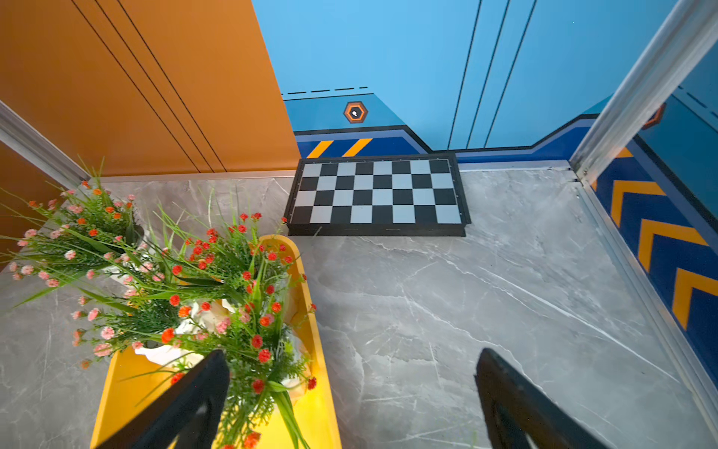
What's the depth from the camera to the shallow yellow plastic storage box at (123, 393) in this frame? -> 30.1 cm
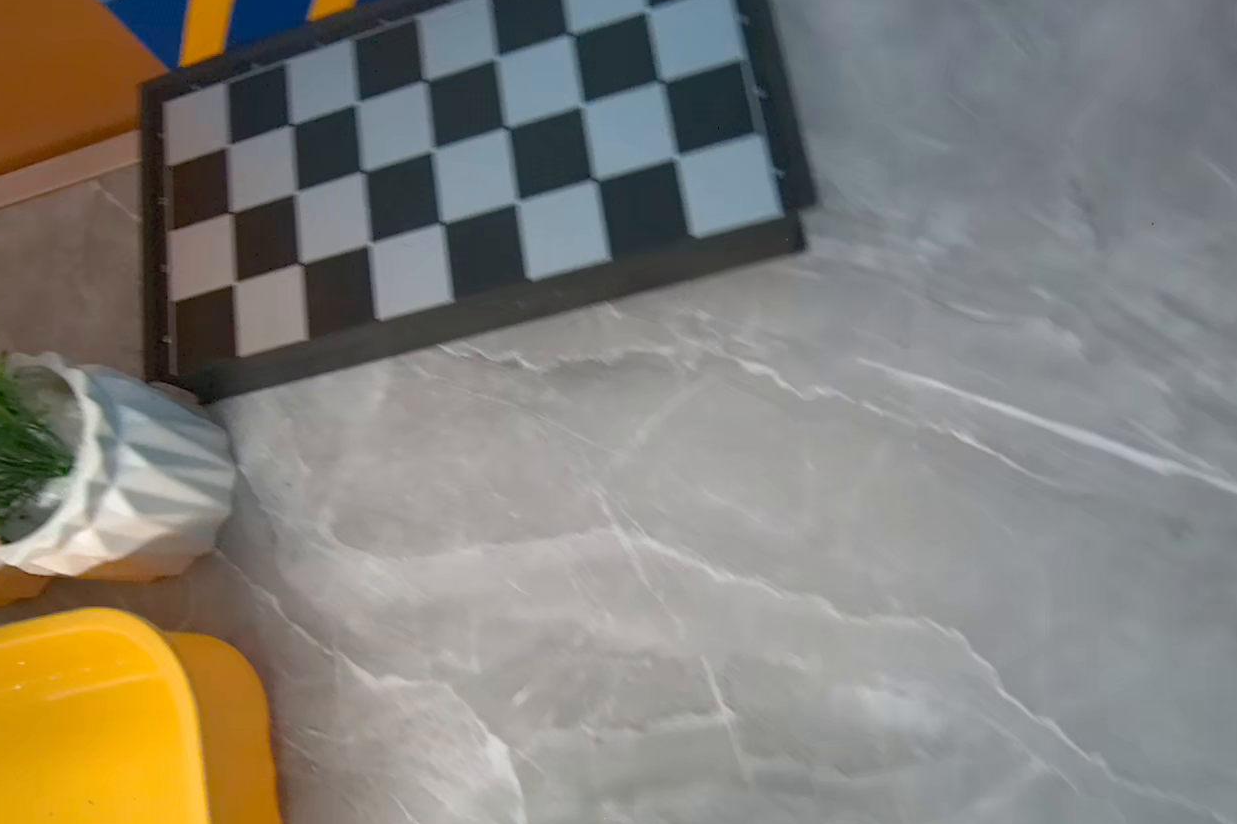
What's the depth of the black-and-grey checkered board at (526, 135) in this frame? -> 30.5 cm
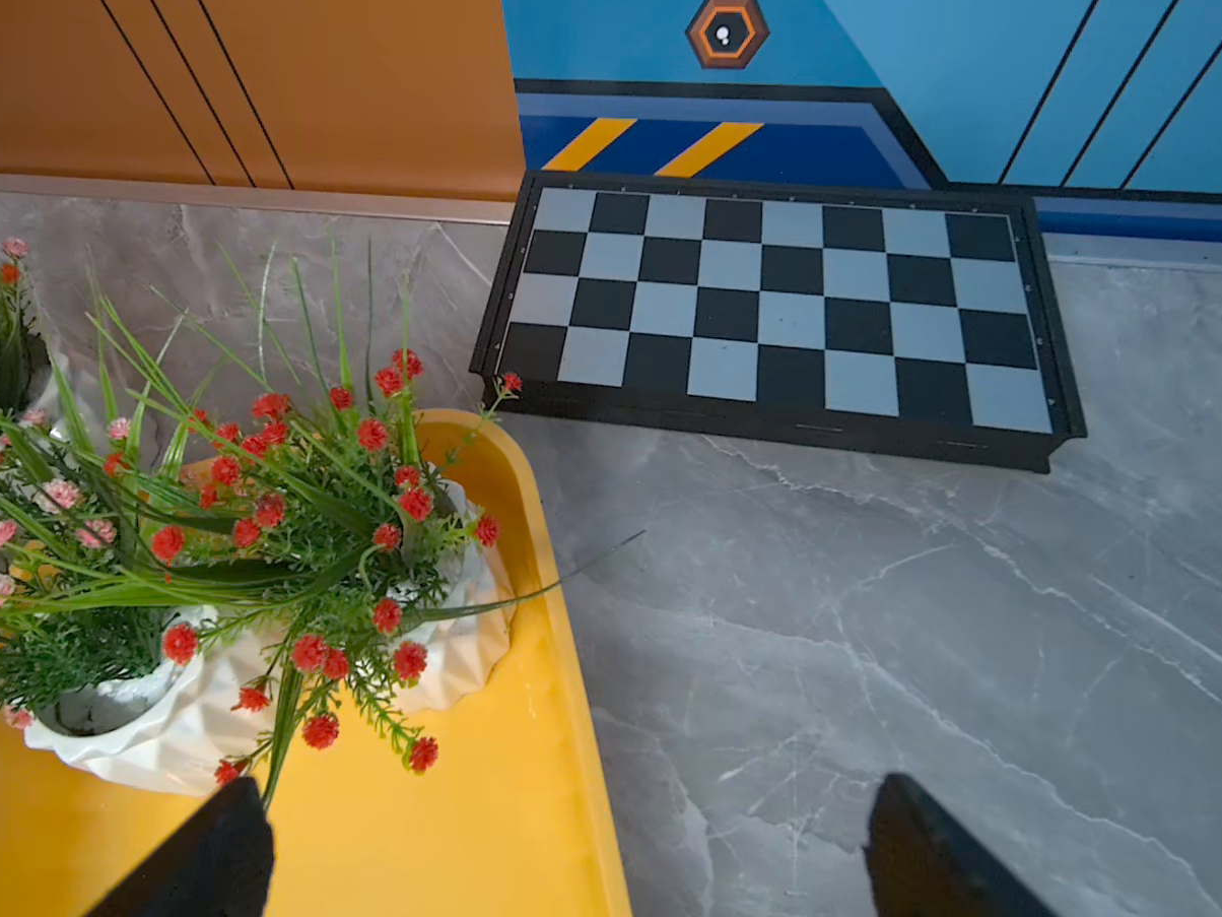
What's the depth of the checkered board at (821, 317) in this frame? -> 38.4 cm
